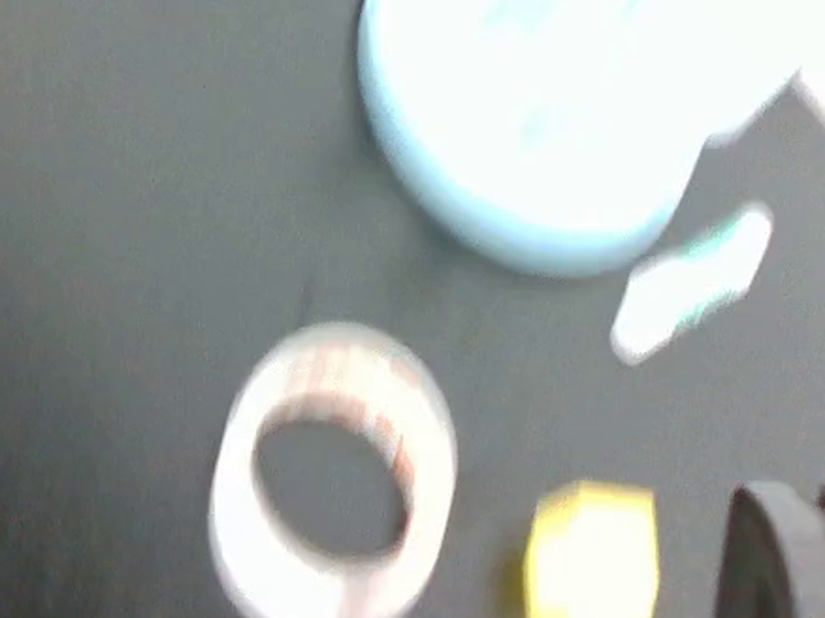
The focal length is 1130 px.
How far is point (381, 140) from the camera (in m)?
0.564
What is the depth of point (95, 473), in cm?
44.7
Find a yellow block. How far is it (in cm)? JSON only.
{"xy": [594, 549], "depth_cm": 47.6}
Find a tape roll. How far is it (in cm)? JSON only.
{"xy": [313, 601], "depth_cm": 45.5}
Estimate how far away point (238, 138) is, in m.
0.531
